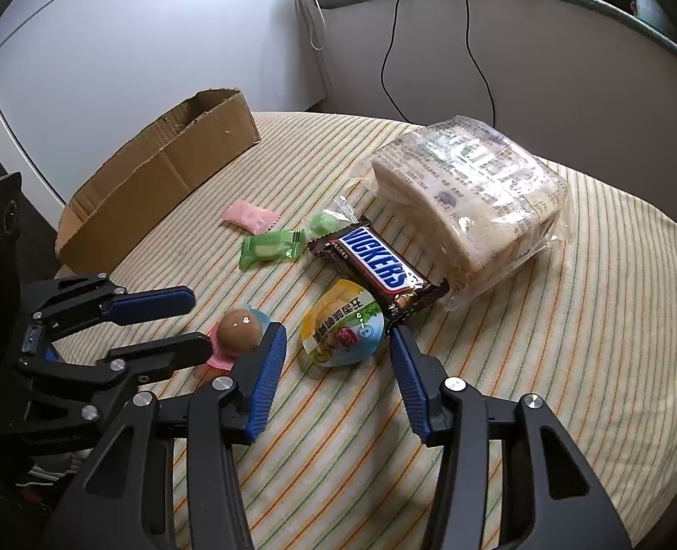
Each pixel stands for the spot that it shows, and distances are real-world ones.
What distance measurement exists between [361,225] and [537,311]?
0.11 metres

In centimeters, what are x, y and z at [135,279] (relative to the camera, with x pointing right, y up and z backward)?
(-17.5, -0.7, -19.2)

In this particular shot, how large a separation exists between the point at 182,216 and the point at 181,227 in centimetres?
1.7

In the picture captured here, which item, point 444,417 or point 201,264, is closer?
point 444,417

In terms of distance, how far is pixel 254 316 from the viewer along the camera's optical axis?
143mm

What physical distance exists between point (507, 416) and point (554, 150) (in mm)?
541

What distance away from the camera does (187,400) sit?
70 mm

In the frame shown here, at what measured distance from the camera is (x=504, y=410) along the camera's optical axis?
0.221 feet

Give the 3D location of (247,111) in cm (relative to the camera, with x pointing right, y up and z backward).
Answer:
(-9.3, 16.7, -23.6)

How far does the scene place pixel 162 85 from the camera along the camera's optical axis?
30.2cm

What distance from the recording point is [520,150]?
0.12 metres

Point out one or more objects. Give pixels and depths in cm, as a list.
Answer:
- printed foil lid (342, 330): 12.0 cm

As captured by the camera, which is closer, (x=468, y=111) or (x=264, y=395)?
(x=264, y=395)

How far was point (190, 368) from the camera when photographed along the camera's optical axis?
0.454 ft

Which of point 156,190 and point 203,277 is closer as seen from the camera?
point 203,277

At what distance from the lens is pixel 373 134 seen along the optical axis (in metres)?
0.23

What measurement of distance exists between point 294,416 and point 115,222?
0.745ft

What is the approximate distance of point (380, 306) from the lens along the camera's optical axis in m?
0.12
